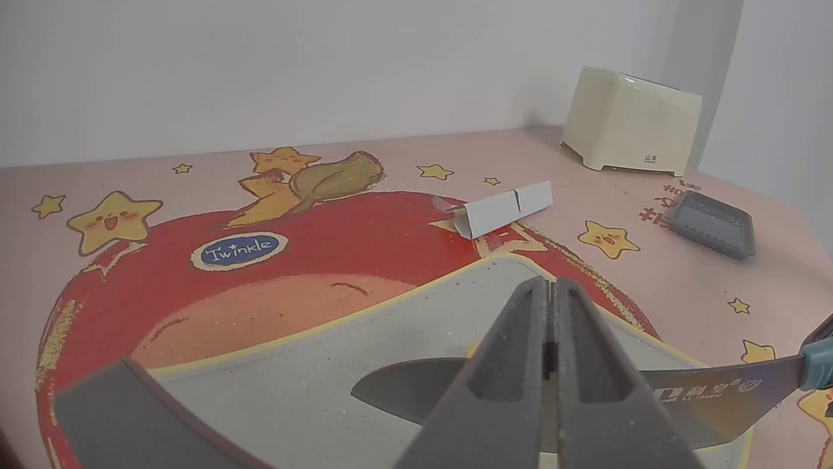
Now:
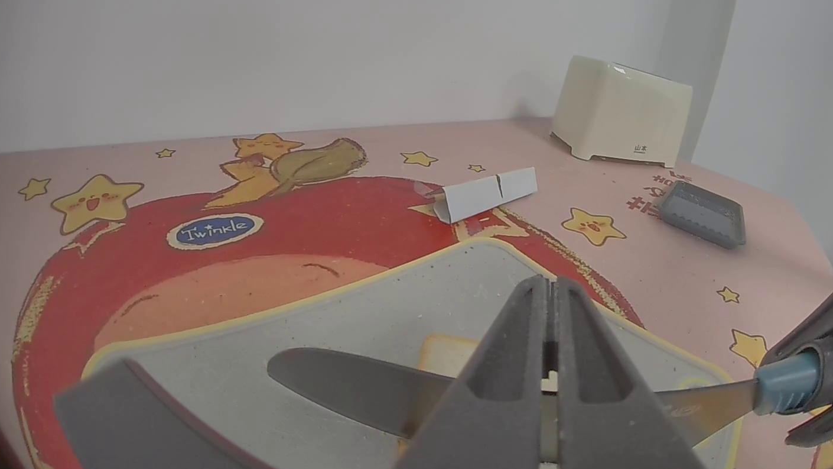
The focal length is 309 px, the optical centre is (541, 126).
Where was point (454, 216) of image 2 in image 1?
[474, 232]
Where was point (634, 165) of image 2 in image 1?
[645, 175]
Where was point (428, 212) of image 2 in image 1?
[448, 227]
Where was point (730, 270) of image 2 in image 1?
[740, 281]
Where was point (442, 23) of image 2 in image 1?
[455, 35]
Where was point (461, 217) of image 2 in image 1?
[481, 233]
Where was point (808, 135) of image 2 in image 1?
[815, 140]
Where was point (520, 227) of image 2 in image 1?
[538, 242]
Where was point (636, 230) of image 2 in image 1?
[649, 243]
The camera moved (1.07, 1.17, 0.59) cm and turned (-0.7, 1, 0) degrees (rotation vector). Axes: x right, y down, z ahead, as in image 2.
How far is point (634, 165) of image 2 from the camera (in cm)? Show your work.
In image 1: (645, 175)
Lens distortion: small
Corrected for the turn = (645, 175) rotated by (0.7, -1, 0) degrees = (639, 171)
Disparity in y = 171 - 165 = 6 px, too small to triangulate
Depth by eye ≈ 52.7 cm
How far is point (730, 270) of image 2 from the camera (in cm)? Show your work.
In image 1: (740, 281)
Lens distortion: too large to triangulate
Depth by eye ≈ 24.6 cm
